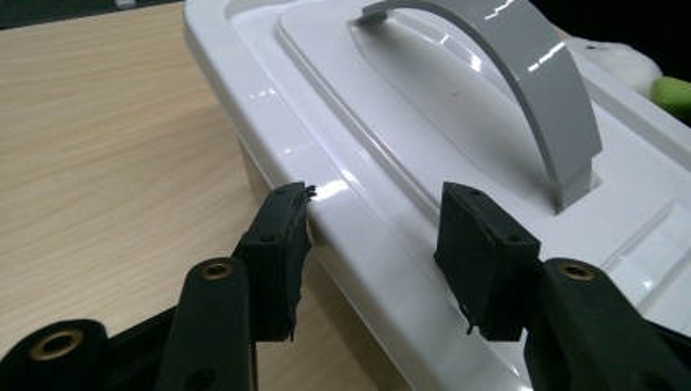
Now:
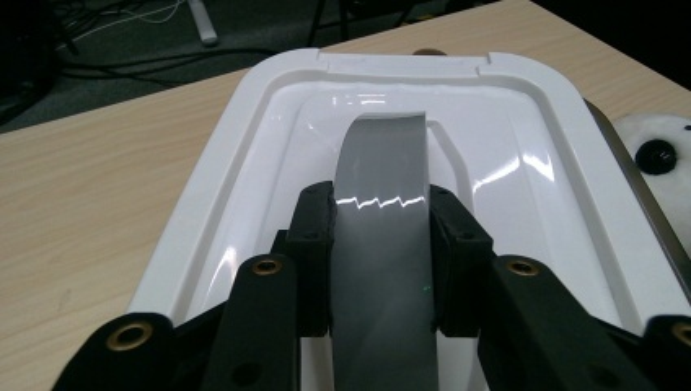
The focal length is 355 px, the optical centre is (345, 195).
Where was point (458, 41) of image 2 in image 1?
out of view
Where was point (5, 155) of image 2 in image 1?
out of view
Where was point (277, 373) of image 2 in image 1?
on the gripper
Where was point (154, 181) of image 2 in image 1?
[32, 119]
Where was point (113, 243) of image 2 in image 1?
out of view
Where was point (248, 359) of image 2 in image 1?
on the gripper
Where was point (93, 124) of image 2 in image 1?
out of view
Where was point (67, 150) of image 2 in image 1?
out of view
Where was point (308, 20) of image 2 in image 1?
out of view
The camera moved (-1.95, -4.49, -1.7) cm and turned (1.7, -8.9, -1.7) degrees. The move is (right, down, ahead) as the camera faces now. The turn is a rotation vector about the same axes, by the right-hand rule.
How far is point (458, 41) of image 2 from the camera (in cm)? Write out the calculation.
Match in image 1: out of view, so can't triangulate
Estimated depth ≈ 49.0 cm
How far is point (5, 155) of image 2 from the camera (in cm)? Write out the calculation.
Match in image 1: out of view, so can't triangulate
Estimated depth ≈ 34.5 cm
